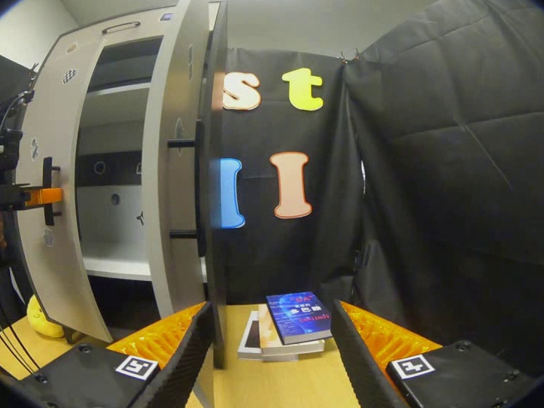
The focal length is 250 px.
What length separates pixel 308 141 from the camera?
95.2 centimetres

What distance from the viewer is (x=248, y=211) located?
935 mm

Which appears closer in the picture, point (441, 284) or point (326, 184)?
point (441, 284)

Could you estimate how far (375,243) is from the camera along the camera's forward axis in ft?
2.859

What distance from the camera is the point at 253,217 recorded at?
3.081ft

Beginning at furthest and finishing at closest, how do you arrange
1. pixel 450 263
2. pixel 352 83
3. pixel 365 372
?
pixel 352 83
pixel 450 263
pixel 365 372

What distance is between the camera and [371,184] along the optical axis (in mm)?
881

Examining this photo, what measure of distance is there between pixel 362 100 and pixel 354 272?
0.821 metres

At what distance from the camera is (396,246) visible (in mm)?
777

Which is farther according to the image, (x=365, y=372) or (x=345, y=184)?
(x=345, y=184)

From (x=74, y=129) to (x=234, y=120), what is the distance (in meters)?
0.765

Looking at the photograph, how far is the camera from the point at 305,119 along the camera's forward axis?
3.114 ft

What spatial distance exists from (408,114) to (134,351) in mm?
924

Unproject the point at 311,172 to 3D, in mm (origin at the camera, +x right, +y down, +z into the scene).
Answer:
(158, -146, 955)

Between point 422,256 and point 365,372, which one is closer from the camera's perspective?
point 365,372

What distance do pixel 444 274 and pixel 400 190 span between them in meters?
0.364

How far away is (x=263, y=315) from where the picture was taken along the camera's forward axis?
1.206 ft

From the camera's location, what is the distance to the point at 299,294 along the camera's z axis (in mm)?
401

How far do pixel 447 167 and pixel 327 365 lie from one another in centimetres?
67.4

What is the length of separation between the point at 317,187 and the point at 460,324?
797 millimetres

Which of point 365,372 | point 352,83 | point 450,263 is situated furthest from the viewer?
point 352,83

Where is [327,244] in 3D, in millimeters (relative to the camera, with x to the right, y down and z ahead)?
(228, 187, 955)

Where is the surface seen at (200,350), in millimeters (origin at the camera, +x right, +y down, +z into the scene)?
(-40, 91, 106)
